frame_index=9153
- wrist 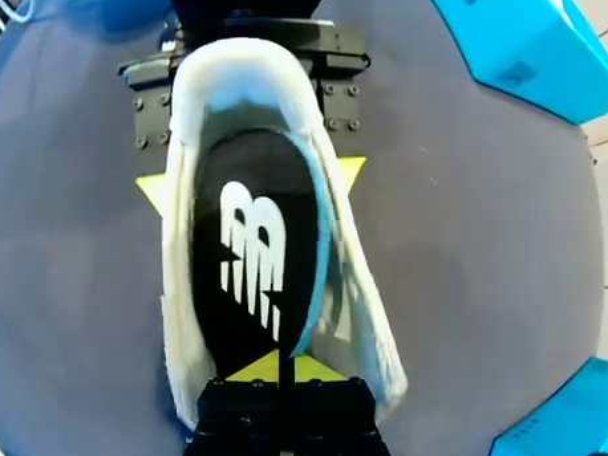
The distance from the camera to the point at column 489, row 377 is 8.0 in.
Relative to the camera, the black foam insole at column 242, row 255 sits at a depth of 3.9 in.
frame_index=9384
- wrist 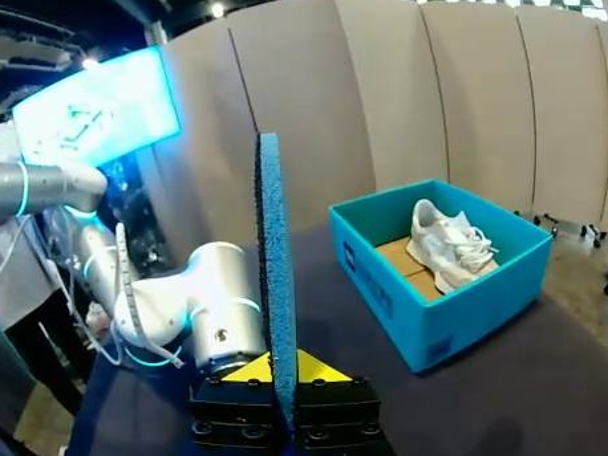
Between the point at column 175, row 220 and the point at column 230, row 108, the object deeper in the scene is the point at column 175, row 220.
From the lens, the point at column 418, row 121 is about 69.8 in away.
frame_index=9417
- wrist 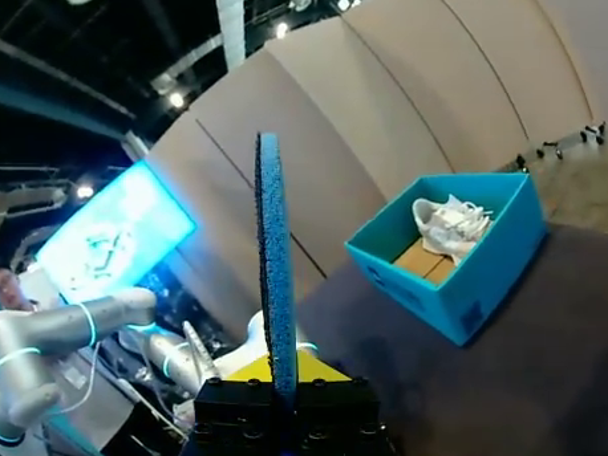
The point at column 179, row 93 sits 203.5 in from the camera.
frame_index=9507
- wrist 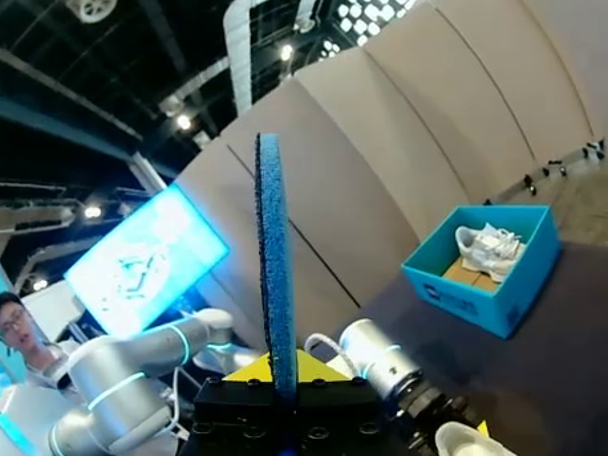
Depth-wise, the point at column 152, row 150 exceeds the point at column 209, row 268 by 143.7 in.
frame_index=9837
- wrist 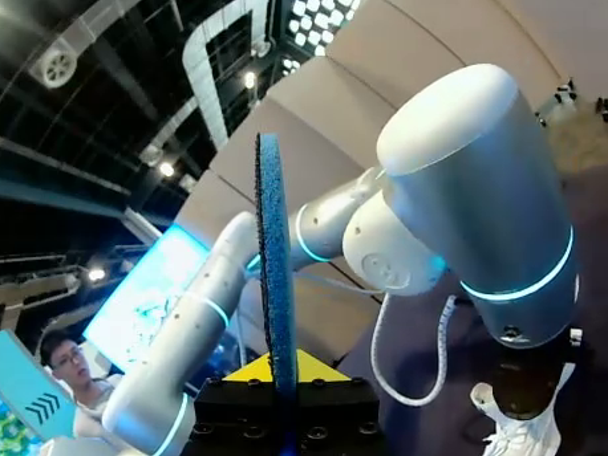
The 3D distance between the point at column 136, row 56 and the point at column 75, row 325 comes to 241.8 in.
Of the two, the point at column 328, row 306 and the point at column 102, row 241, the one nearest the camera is the point at column 328, row 306.
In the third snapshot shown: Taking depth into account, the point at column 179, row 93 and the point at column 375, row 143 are 204.0 in apart.
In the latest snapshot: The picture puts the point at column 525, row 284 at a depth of 4.8 in.
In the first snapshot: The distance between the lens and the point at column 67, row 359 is 5.7 in.
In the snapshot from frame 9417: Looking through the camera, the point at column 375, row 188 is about 71.5 in away.
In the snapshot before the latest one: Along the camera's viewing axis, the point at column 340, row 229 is 78.0 in out.
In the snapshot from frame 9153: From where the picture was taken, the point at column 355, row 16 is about 8.5 in away.
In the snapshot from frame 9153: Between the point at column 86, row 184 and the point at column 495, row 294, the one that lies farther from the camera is the point at column 495, row 294.
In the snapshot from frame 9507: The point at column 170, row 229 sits 68.0 in from the camera.
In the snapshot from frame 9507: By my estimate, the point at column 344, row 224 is 77.5 in from the camera.
